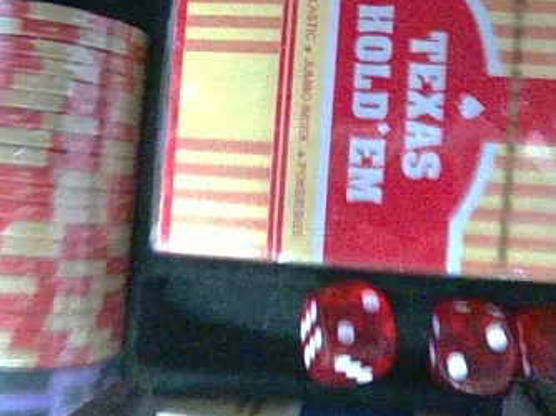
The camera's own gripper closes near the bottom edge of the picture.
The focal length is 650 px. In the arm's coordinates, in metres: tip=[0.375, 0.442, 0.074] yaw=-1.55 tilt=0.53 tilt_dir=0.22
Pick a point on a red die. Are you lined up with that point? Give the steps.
Red die: at (347, 318)
Spot straight below the gripper: (350, 361)
Offset right in the image ≈ -0.001 m
Offset up in the image ≈ 0.009 m
Image right, in the arm's axes = (cos(yaw), sin(yaw)) = (cos(-1.55), sin(-1.55)) = (0.021, -1.000)
Image up, in the arm's axes = (-sin(yaw), cos(yaw)) = (1.000, 0.021)
Move = offset right × image right + offset up × image up = -0.001 × (0.021, -1.000) + 0.009 × (1.000, 0.021) = (0.009, 0.001) m
New position = tip + move = (0.375, 0.442) + (0.009, 0.001) = (0.384, 0.443) m
Distance to move = √(0.009² + 0.001²) = 0.009 m
Lined up (within 0.02 m)? 0.009 < 0.02, so yes
